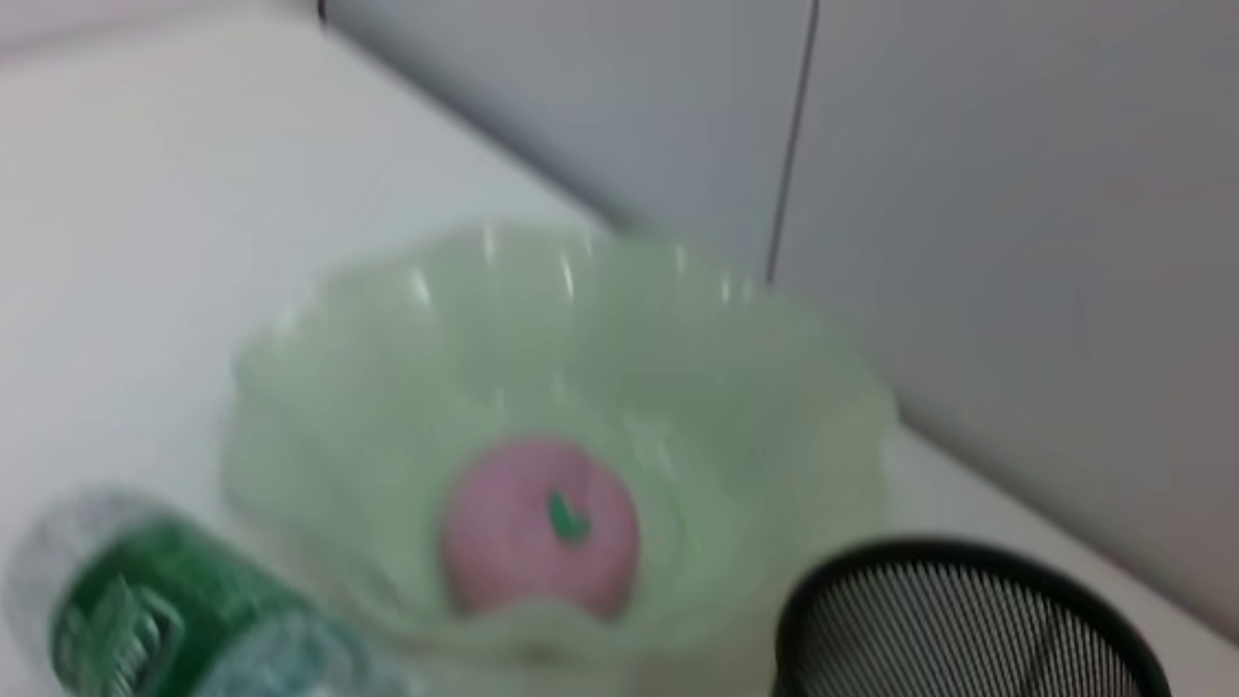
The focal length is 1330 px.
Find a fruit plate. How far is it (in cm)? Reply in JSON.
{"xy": [741, 423], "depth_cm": 48.3}
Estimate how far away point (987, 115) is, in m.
0.446
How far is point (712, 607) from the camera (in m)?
0.361
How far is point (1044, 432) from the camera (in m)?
0.479
